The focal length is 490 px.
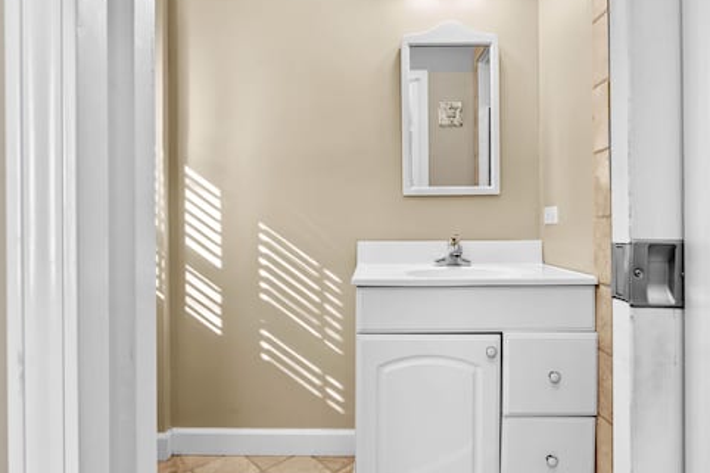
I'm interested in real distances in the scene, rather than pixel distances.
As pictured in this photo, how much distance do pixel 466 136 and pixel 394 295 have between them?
882 millimetres

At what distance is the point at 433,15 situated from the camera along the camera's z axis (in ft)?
6.93

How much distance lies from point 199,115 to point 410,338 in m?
1.35

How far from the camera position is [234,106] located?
219 cm

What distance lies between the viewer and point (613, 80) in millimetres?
555

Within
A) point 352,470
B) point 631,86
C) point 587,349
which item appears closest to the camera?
point 631,86

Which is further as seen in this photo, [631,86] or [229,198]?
[229,198]

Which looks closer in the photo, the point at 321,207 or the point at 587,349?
the point at 587,349

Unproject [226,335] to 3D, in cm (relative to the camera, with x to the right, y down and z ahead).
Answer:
(-57, 44, 223)

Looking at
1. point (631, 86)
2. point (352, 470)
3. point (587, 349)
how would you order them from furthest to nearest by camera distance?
1. point (352, 470)
2. point (587, 349)
3. point (631, 86)

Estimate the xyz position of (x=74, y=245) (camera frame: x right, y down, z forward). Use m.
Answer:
(-0.24, 0.01, 0.43)

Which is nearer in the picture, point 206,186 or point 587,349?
point 587,349

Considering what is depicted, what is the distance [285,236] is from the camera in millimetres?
2206

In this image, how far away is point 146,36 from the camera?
50 centimetres

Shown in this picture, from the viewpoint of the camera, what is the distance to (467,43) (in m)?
2.09

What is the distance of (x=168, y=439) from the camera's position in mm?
2217

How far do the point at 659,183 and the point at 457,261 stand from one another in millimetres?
1564

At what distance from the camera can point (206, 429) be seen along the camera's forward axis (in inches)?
88.2

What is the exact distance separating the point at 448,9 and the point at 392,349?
1.48 m

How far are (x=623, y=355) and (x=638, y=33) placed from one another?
357 mm

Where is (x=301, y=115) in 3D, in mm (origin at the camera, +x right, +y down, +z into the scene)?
(-237, -539, 2183)

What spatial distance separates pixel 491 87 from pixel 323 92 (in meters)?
0.74

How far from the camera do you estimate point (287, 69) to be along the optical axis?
2.18 metres
